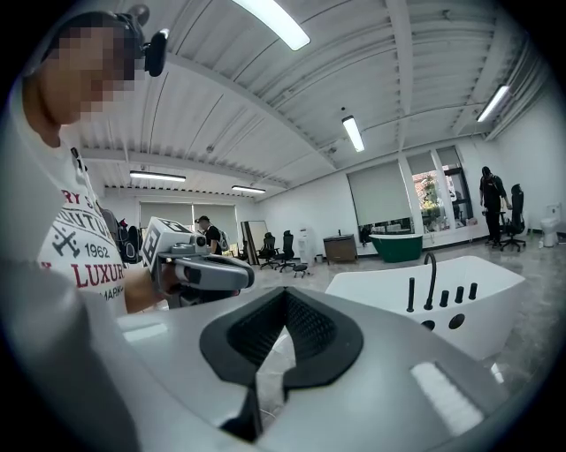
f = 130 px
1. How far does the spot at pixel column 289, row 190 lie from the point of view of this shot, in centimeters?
roughly 490.0 cm
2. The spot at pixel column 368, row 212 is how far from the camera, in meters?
roughly 3.522 m
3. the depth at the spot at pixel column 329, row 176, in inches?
roughly 157.7 in
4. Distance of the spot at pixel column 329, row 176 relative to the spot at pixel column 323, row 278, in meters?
roughly 3.055 m
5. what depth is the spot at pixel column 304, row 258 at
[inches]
roughly 164.8 in
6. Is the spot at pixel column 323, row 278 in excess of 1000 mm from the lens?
yep
